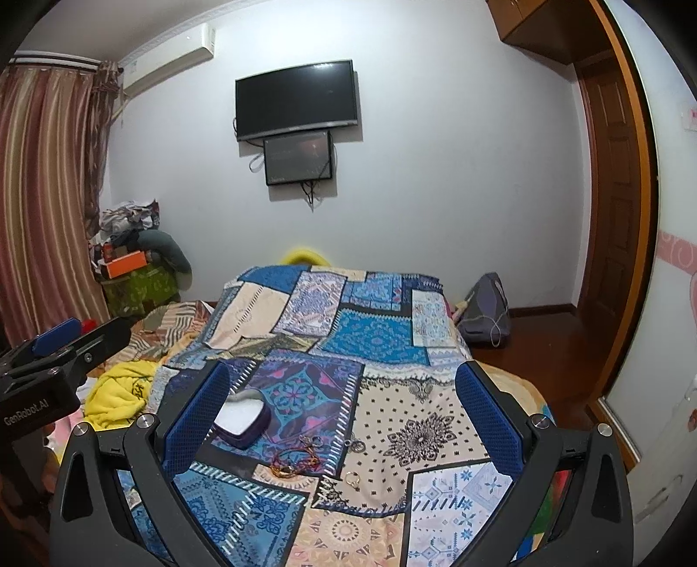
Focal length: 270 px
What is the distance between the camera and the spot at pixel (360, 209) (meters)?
I'd estimate 1.529 meters.
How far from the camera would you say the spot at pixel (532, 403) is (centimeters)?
It's 34.8 centimeters away.
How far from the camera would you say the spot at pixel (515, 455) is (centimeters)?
I'd say 6.2 centimeters.
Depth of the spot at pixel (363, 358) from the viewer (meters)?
It's roughly 0.582 meters from the lens.
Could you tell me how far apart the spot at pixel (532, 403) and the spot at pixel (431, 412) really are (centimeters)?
19.5 centimeters or so.
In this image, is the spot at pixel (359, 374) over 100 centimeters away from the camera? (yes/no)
No.
